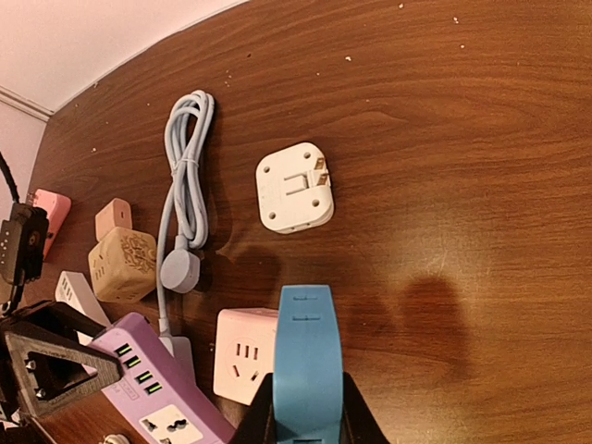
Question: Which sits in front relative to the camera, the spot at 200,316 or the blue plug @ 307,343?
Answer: The blue plug @ 307,343

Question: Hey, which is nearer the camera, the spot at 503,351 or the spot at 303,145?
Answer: The spot at 503,351

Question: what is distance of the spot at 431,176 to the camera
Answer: Approximately 21.3 cm

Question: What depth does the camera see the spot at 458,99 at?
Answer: Approximately 21.5 cm

